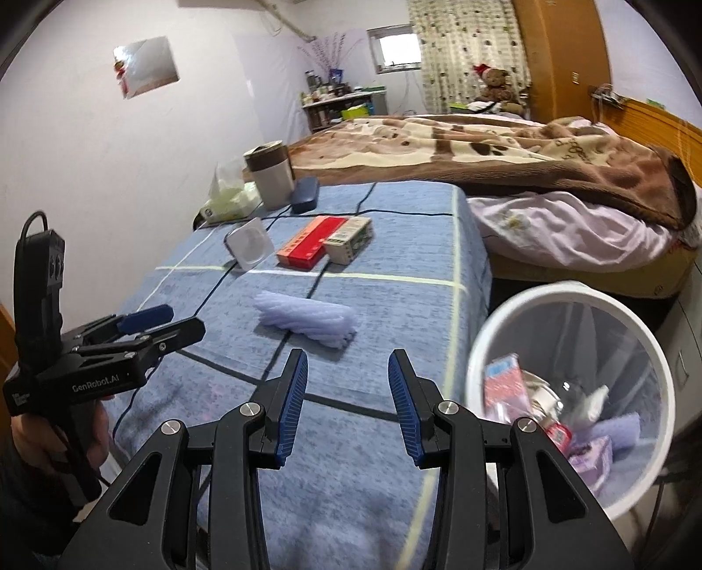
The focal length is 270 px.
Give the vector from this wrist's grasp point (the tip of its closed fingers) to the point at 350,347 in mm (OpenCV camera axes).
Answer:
(5, 16, 114)

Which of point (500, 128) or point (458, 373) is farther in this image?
point (500, 128)

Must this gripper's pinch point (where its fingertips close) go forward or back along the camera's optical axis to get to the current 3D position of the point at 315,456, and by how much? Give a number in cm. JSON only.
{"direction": "forward", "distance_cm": 4.3}

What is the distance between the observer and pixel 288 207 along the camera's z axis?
1.739 ft

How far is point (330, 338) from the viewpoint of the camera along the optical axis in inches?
9.54

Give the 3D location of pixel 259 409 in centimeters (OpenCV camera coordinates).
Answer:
(-2.7, 3.8, 7.7)

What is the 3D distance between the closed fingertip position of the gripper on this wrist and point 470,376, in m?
0.115

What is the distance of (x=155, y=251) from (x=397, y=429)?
1.536 meters

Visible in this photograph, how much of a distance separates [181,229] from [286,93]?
5.248ft

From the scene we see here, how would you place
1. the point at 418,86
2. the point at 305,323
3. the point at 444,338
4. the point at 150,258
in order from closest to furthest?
the point at 444,338, the point at 305,323, the point at 150,258, the point at 418,86

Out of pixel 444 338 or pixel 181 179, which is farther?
pixel 181 179

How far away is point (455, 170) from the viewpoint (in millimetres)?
536

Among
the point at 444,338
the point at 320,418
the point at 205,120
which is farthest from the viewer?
the point at 205,120

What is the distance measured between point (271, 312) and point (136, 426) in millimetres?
213

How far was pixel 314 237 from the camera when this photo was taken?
14.79 inches

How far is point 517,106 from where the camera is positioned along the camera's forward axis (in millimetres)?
1591

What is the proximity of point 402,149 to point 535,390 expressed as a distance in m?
0.898

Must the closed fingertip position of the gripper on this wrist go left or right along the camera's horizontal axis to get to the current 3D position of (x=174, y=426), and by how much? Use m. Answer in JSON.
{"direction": "left", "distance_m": 0.054}

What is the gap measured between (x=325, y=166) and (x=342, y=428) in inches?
33.56

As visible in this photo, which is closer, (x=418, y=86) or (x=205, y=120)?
(x=205, y=120)

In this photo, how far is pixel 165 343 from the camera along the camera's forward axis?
0.144 m

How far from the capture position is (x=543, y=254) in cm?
46.5

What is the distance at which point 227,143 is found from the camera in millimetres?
1533

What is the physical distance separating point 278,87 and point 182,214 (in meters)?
1.466

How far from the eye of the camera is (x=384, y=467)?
0.512ft

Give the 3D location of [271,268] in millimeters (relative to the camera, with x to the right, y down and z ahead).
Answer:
(-102, -31, 369)

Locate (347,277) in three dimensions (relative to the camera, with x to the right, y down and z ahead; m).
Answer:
(0.004, -0.015, 0.316)
